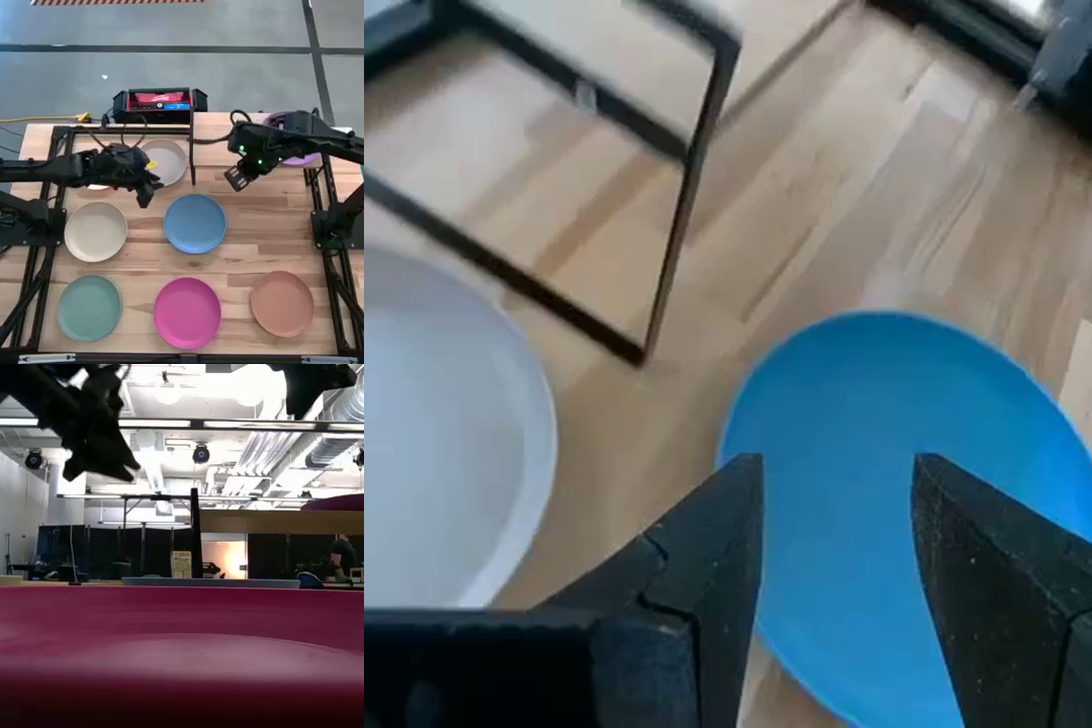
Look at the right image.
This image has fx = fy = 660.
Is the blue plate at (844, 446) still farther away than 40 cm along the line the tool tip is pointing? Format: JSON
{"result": false}
